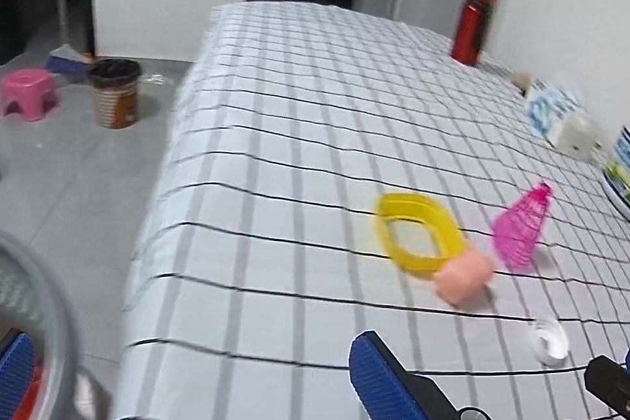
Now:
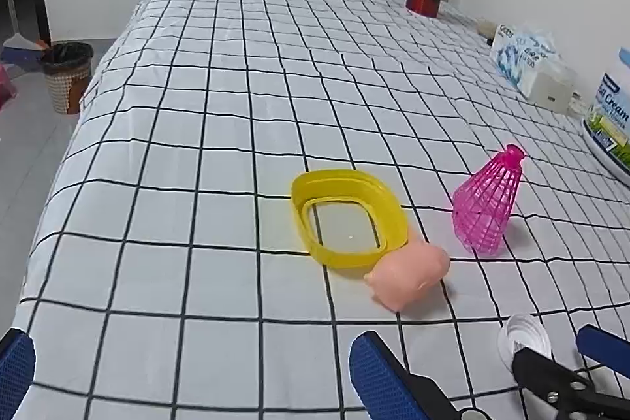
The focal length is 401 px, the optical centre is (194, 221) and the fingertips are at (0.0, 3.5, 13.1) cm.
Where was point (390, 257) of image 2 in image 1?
[451, 263]
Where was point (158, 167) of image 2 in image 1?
[263, 178]
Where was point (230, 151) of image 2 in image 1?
[319, 172]
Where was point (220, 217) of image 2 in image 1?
[319, 223]
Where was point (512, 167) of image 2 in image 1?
[542, 202]
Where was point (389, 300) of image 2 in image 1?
[450, 295]
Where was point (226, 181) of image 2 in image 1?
[319, 195]
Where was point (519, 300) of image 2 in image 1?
[543, 308]
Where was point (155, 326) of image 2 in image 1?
[275, 302]
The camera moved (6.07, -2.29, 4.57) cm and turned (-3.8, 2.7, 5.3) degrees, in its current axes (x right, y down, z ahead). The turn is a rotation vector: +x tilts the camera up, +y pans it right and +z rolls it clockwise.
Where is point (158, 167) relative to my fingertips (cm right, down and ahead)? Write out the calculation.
Match in image 1: (263, 178)
Lens distortion: small
Without the rotation = (263, 178) rotated by (3.8, -2.7, -5.3) degrees = (239, 146)
Parallax in x = 239 - 158 = 81 px
Pixels from centre = 239 - 194 = 45 px
Depth = (focal length × move right - pixels from centre × move ahead) / parallax = (401 × 6.07 - 45 × 4.57) / 81 = (2434.07 - 205.65) / 81 = 2228.42 / 81 = 27.5 cm
Right of the camera = (x - centre x) × depth / focal length = (158 - 194) × 27.5 / 401 = -2.5 cm
Down from the camera = (y - centre y) × depth / focal length = (167 - 221) × 27.5 / 401 = -3.7 cm
Offset = (right, down, depth) - fingertips = (-2.5, -3.7, 27.5) - (0.0, 3.5, 13.1) = (-2.5, -7.2, 14.4) cm
If I closed now, would that point be between the fingertips? no
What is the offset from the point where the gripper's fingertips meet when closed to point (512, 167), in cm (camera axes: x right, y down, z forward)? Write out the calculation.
Match in image 1: (542, 202)
Lens distortion: too large to triangulate
Estimated depth ≈ 19.9 cm
Right of the camera ≈ 20.8 cm
Down from the camera ≈ -3.5 cm
Offset = (right, down, depth) - fingertips = (20.8, -3.5, 19.9) - (0.0, 3.5, 13.1) = (20.8, -7.0, 6.8) cm
If I closed now, would that point be between the fingertips? no
